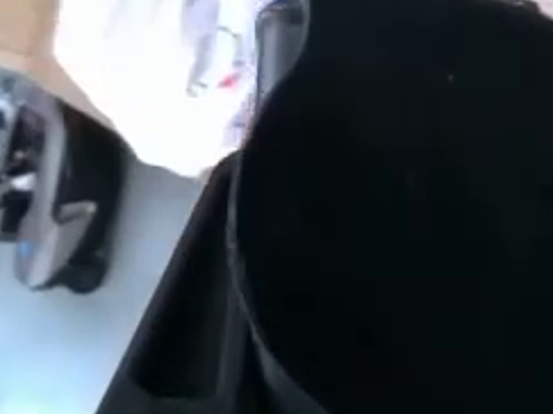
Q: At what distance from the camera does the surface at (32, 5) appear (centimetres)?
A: 95.2 centimetres
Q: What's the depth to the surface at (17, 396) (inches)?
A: 101.6 inches
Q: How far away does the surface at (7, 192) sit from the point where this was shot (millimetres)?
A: 2196 millimetres
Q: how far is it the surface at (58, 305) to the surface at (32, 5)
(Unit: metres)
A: 1.635 metres
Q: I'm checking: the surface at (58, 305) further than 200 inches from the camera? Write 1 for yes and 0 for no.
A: 0
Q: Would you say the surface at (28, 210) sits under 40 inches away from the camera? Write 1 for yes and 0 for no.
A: 0
